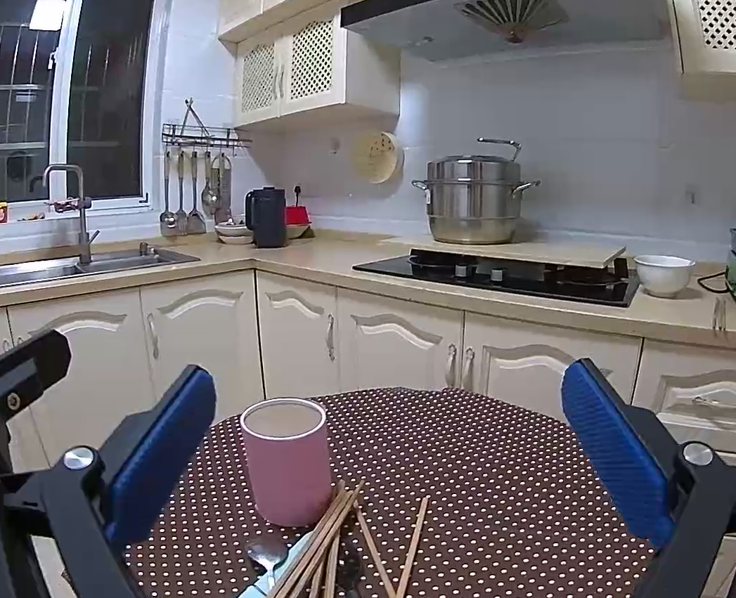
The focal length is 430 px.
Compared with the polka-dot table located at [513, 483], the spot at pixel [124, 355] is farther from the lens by 28 inches.
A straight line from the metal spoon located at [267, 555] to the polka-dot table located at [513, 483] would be 11 inches long.
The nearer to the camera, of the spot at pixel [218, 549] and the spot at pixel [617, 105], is the spot at pixel [218, 549].
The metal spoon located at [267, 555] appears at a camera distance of 13 inches.
